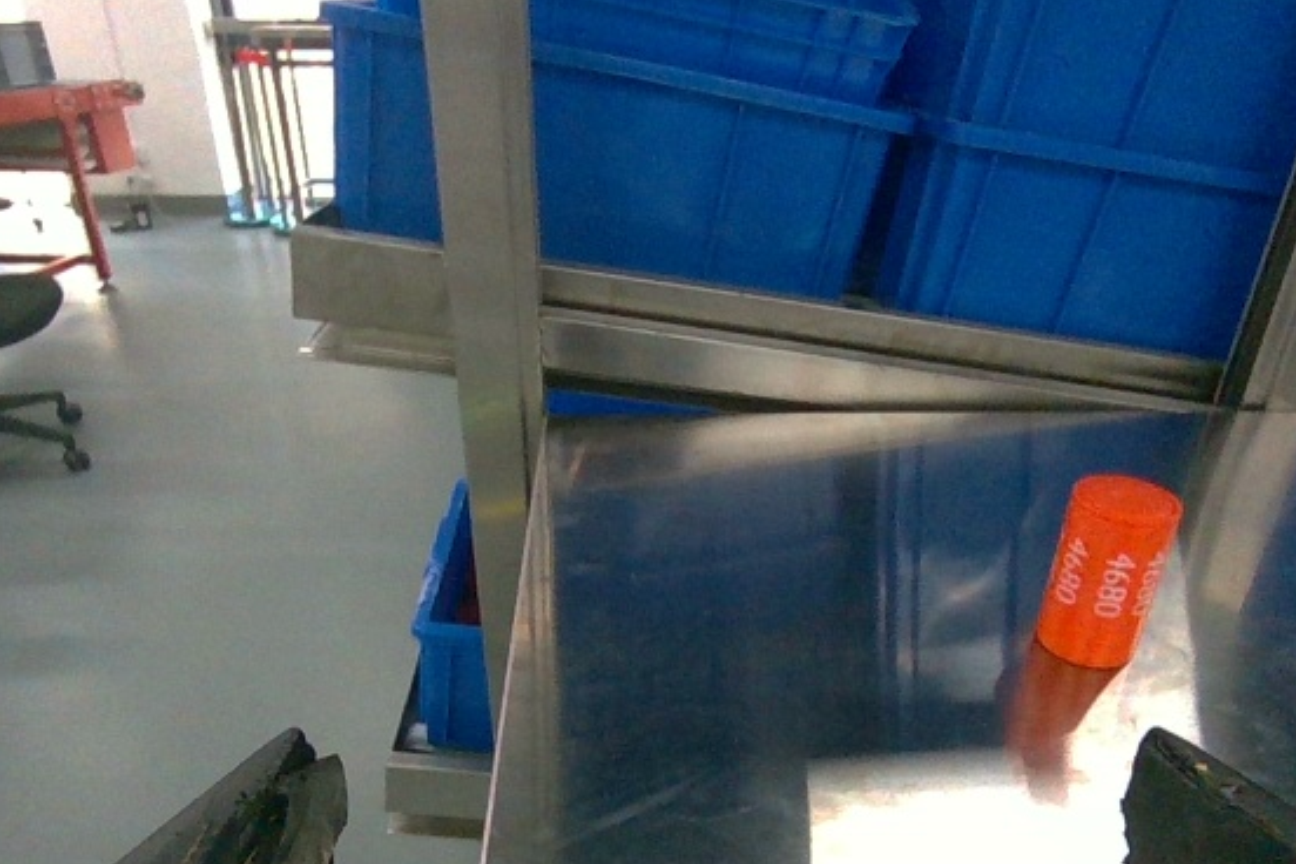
Input: What's the real length of the orange round capacitor, longest dimension? Tell me briefly.
Output: Probably 9.2 cm.
